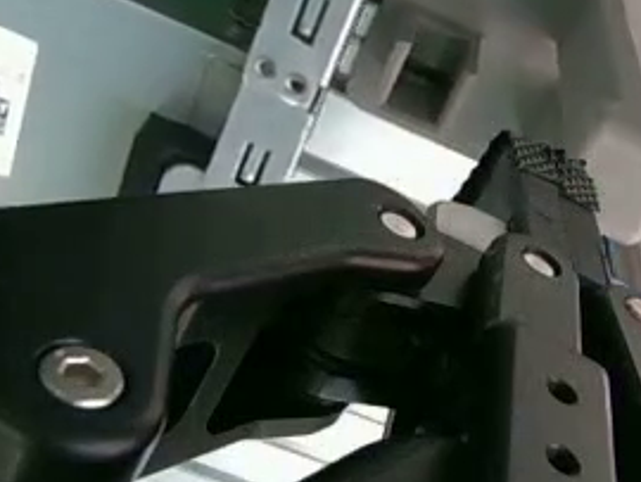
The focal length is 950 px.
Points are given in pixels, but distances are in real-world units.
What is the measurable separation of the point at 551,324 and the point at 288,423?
0.032 meters

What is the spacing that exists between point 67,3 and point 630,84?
0.140m

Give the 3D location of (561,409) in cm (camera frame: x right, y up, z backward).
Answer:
(2.3, -1.6, -8.8)

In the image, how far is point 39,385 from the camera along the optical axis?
73 millimetres

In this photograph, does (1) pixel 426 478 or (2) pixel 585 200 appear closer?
(1) pixel 426 478

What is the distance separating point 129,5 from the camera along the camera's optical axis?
211mm

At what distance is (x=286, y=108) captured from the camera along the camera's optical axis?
20.2cm

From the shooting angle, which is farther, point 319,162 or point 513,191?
point 319,162

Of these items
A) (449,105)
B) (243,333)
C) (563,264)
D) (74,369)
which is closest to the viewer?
(74,369)

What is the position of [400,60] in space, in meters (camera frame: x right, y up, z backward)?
(0.028, 0.062, -0.327)

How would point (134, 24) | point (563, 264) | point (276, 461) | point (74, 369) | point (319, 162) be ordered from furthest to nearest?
point (276, 461), point (319, 162), point (134, 24), point (563, 264), point (74, 369)

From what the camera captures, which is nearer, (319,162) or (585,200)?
(585,200)

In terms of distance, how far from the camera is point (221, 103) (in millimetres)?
217

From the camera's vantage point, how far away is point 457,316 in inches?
4.37

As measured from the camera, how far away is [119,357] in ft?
0.256

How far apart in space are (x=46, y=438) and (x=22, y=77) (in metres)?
0.170

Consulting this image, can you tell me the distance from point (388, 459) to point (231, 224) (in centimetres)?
3.0

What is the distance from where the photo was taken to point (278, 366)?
4.25 inches

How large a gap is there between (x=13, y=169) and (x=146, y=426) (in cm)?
17.7

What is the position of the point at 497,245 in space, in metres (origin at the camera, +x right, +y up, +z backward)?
(0.023, -0.001, -0.121)

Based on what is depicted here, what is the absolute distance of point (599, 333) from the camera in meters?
0.117

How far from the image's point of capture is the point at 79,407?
7.2cm
